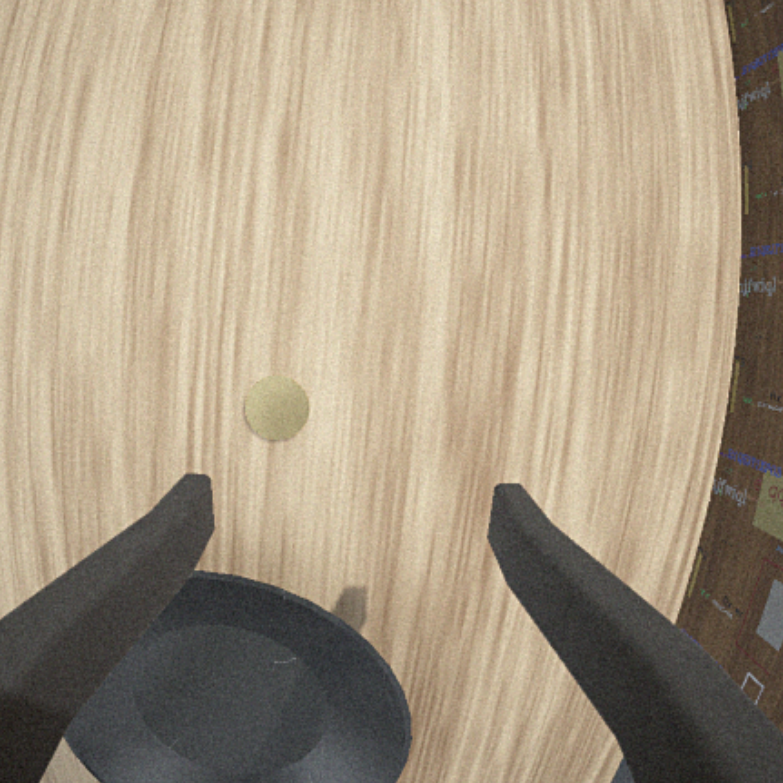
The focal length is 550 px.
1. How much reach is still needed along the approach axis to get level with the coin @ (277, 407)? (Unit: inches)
2.7in
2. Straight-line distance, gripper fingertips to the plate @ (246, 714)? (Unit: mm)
152mm
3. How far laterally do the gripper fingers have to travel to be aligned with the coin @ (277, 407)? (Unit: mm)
left by 30mm
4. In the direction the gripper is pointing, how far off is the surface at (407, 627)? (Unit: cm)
5.8cm
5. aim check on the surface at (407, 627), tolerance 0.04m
no
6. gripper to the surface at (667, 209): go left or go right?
right
